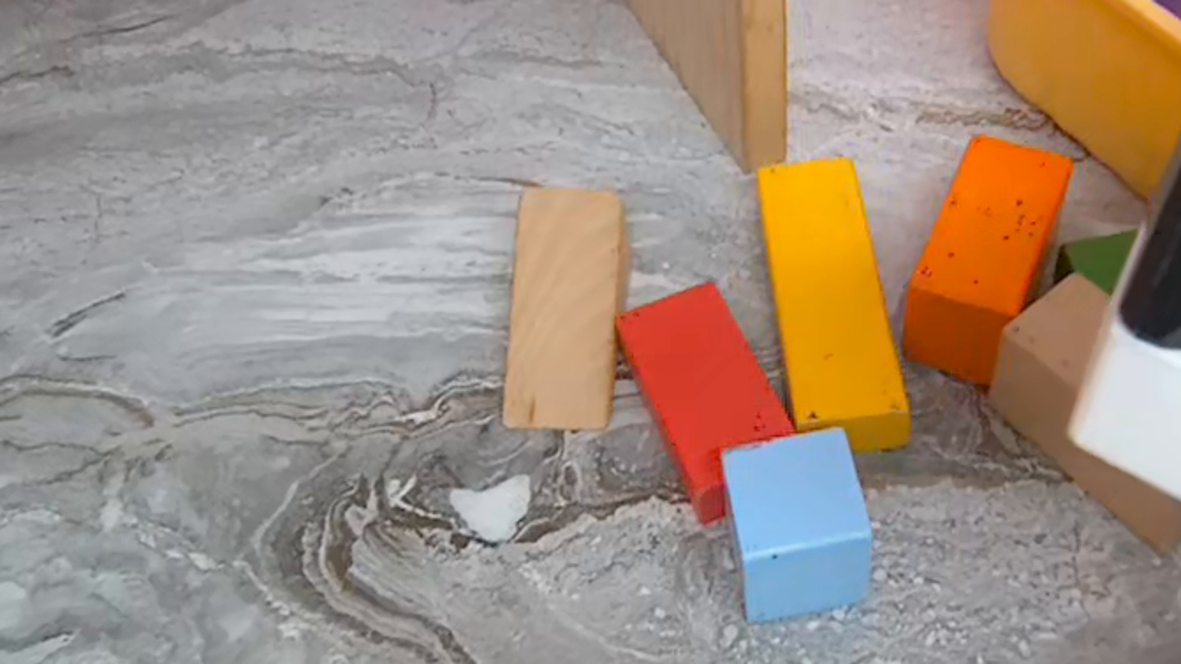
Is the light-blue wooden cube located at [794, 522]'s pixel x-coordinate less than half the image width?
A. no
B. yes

A. no

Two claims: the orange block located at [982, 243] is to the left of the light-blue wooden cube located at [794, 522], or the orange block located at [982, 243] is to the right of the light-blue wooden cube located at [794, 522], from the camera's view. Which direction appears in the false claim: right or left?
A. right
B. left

B. left

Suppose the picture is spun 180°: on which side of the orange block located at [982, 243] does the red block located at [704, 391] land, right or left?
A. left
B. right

B. right

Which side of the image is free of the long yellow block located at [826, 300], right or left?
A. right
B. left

B. left

